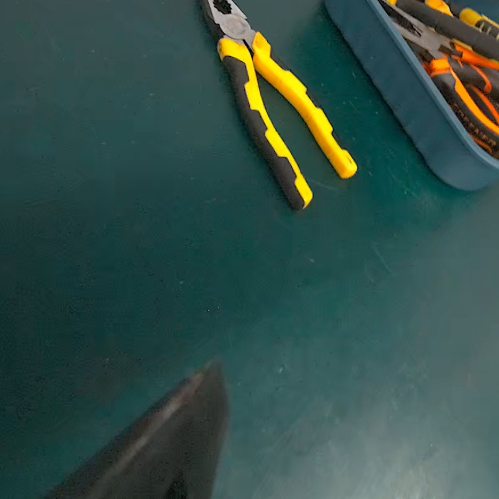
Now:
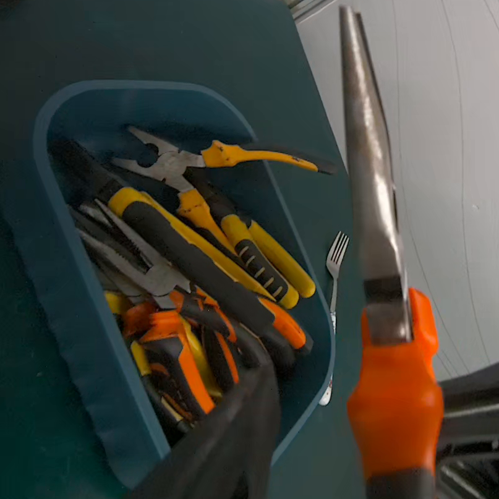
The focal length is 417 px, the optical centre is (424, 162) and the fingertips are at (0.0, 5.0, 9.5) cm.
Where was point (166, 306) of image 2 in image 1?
[438, 57]
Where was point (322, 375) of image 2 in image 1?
out of view
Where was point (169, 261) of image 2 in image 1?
[432, 28]
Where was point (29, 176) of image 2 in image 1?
out of view
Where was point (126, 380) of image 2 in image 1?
[431, 93]
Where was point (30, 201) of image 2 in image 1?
out of view
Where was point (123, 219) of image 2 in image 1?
[397, 6]
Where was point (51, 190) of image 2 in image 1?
out of view
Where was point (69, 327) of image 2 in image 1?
[385, 76]
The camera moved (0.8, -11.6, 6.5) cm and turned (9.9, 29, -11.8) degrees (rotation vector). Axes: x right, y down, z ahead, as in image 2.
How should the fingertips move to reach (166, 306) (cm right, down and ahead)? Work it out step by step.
Same point in image 1: (438, 57)
Lens distortion: small, but non-square pixels can throw off triangulation
Estimated depth ≈ 24.8 cm
Right of the camera ≈ -15.4 cm
Down from the camera ≈ 8.0 cm
From the fingertips = (right, down, depth) − fingertips = (-15.4, 8.0, 24.8) − (0.0, 5.0, 9.5) = (-15.4, 3.0, 15.3) cm
Would closing now pinch that exact spot? no
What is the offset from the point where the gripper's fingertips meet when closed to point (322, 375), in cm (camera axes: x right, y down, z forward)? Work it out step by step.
Same point in image 1: out of view, so can't triangulate
Estimated depth ≈ 32.9 cm
Right of the camera ≈ -8.0 cm
Down from the camera ≈ 15.8 cm
From the fingertips = (right, down, depth) − fingertips = (-8.0, 15.8, 32.9) − (0.0, 5.0, 9.5) = (-8.0, 10.8, 23.4) cm
Would closing now pinch that exact spot? no
